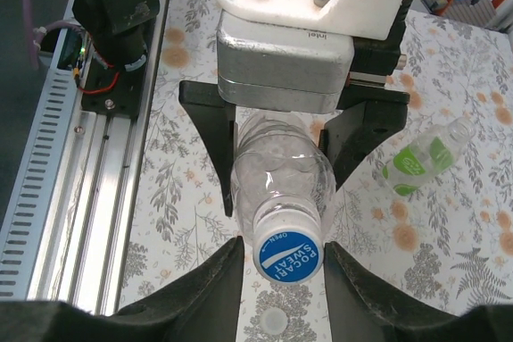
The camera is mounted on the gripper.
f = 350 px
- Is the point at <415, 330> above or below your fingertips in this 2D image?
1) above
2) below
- 2) below
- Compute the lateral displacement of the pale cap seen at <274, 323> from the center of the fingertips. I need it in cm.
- 1.4 centimeters left
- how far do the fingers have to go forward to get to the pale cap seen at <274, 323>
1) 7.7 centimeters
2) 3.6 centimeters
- 1) 7.7 centimeters
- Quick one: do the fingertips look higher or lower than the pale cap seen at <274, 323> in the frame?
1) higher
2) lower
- 1) higher
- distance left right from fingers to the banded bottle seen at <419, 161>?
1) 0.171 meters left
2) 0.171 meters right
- 2) 0.171 meters right
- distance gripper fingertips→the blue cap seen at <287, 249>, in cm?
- 0.8 centimeters
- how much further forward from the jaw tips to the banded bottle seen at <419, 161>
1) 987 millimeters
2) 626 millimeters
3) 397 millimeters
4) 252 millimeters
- 4) 252 millimeters
